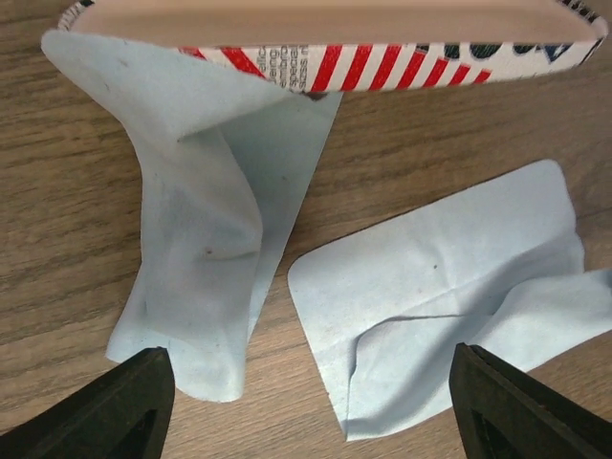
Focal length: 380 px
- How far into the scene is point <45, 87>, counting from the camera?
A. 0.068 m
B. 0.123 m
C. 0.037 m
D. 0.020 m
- B.
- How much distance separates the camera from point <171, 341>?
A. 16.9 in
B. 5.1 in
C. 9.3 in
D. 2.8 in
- B.
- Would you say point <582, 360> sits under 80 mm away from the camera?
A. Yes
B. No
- B.
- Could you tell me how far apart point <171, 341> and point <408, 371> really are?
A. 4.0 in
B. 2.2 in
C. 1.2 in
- A.
